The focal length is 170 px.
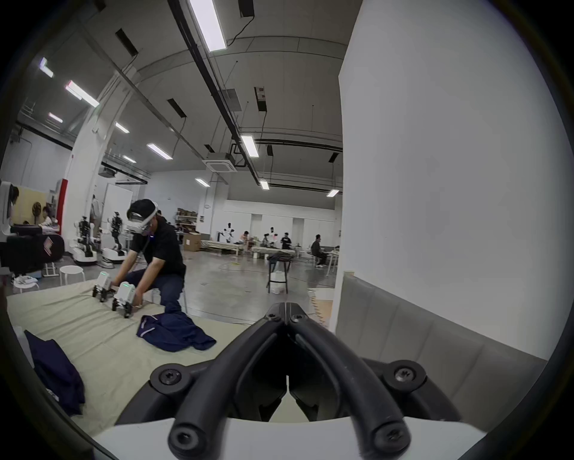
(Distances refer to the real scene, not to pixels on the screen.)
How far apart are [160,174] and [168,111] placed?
6019 mm

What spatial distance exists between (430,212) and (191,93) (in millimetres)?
6630

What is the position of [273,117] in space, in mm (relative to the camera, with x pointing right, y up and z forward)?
(-501, 4148, 5353)

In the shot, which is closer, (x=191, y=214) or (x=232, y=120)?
(x=232, y=120)

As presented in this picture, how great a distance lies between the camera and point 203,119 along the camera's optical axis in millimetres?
5351

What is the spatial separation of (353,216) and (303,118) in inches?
224.46

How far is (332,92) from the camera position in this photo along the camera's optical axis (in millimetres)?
3842

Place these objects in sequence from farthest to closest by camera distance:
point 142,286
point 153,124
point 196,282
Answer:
point 153,124
point 196,282
point 142,286

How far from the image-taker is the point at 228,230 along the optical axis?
8773 mm

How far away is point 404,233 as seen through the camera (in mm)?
537

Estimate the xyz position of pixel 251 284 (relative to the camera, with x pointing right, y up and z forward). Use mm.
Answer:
(-744, -1139, 3405)

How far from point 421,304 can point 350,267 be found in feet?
2.36

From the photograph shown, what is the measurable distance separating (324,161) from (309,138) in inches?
93.80

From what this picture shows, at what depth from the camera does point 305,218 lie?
911.1cm

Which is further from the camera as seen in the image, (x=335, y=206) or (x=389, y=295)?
(x=335, y=206)

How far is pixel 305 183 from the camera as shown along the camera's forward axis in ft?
33.15

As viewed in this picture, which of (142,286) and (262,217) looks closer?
(142,286)

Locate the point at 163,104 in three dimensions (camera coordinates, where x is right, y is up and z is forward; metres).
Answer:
(-4.539, 4.645, 3.981)

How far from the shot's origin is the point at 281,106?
4.76 meters

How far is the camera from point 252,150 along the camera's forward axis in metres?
4.51

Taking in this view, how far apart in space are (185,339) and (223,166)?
232.22 inches

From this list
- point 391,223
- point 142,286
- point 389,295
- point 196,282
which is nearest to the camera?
point 389,295

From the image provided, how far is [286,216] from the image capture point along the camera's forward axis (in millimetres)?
9050
